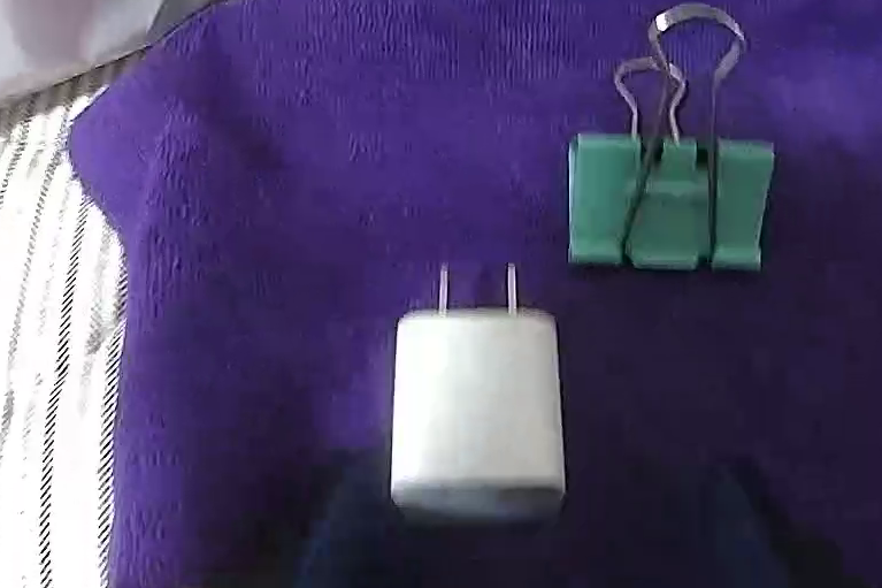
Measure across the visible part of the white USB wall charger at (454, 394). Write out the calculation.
True span ≈ 2.7 cm
Opposite edges: (389, 397), (562, 391)
Span in pixels = sqrt((562 - 389)^2 + (397 - 391)^2) = 173 px
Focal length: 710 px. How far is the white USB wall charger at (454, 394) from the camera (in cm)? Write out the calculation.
Distance from the camera = focal length * true span / span in pixels = 710 * 2.7 / 173 = 11.1 cm
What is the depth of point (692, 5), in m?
0.153
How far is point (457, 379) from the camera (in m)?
0.108
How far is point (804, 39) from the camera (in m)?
0.168
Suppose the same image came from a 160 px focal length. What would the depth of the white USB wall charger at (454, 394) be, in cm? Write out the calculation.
Distance from the camera = focal length * true span / span in pixels = 160 * 2.7 / 173 = 2.5 cm
